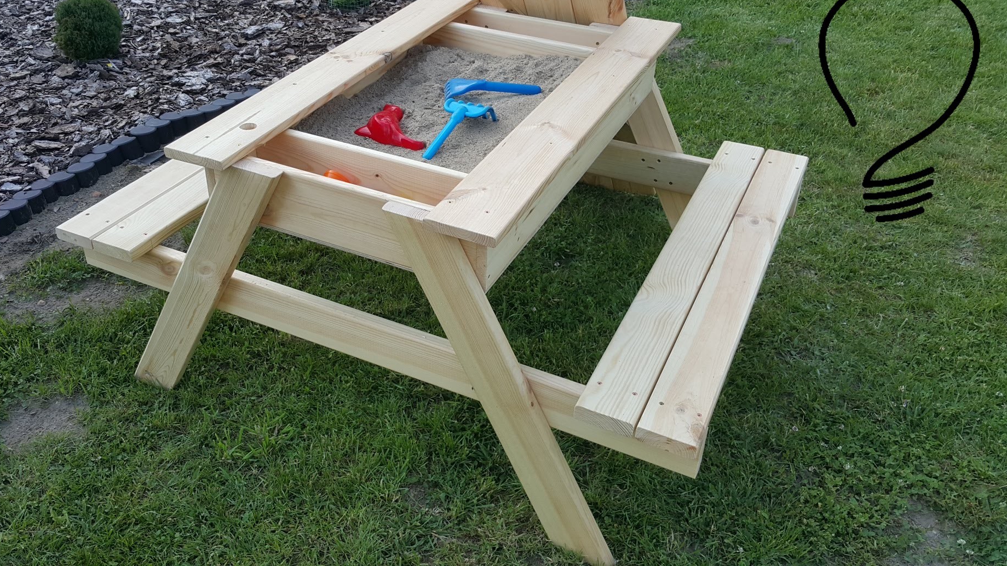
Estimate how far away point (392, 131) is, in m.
2.32
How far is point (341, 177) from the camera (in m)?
2.04
